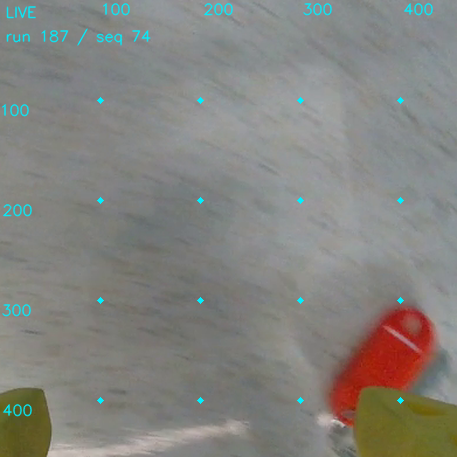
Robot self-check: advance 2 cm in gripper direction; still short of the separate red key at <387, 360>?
yes
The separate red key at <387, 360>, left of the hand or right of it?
right
